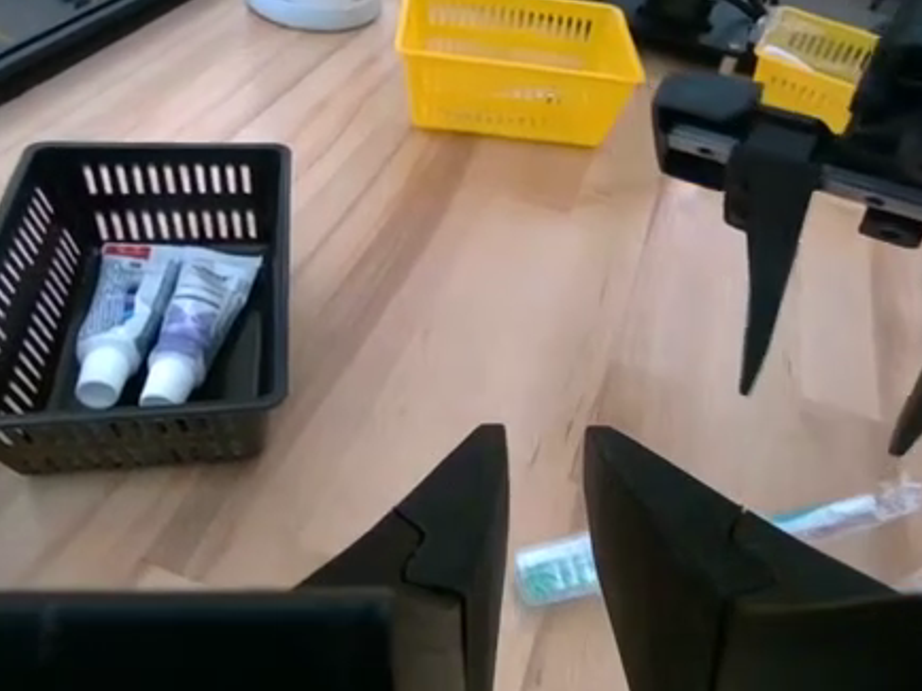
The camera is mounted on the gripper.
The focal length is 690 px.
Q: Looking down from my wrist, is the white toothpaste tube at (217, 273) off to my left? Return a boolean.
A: true
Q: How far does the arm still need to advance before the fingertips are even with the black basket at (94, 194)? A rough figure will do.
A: The black basket at (94, 194) is 23 cm ahead.
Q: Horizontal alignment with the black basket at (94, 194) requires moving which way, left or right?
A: Looks like left.
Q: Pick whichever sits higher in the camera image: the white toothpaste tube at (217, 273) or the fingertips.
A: The white toothpaste tube at (217, 273) is higher in the camera image.
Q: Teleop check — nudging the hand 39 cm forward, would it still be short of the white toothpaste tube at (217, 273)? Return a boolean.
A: false
